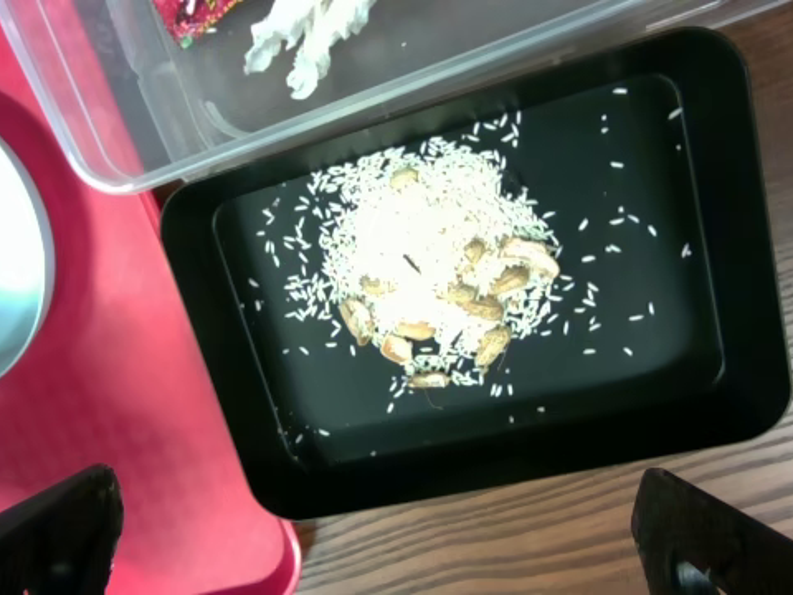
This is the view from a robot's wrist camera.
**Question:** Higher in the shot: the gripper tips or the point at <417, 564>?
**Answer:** The gripper tips.

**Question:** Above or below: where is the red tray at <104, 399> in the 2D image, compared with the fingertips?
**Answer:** Above.

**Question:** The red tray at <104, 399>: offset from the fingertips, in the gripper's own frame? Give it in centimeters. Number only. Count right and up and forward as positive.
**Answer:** (-17.0, -12.4, 20.1)

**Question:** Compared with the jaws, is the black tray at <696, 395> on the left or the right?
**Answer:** right

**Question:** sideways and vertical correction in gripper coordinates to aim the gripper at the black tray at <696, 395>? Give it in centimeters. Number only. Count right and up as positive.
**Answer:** (16.7, -9.2)

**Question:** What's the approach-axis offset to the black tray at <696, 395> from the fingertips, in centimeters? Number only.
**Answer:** 16.2

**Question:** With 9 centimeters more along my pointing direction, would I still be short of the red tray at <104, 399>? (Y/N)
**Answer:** Y.

